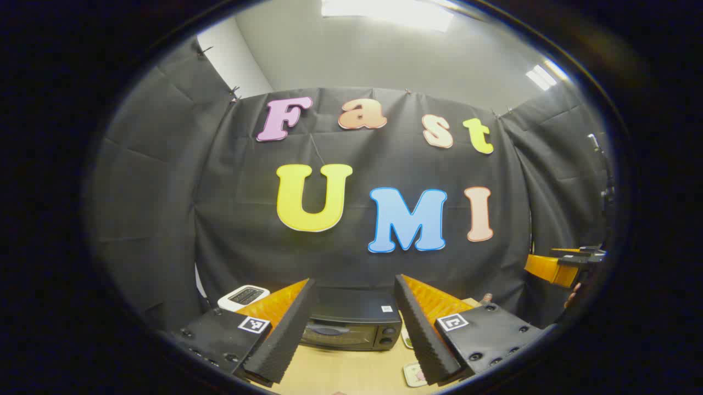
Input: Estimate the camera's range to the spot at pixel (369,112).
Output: ~83.7 cm.
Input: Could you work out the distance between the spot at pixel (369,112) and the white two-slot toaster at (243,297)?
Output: ~113.3 cm.
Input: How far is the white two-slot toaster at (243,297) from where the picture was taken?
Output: ~46.3 cm.
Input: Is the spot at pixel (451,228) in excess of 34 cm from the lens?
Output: Yes.
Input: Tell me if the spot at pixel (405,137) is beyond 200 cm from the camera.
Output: No.
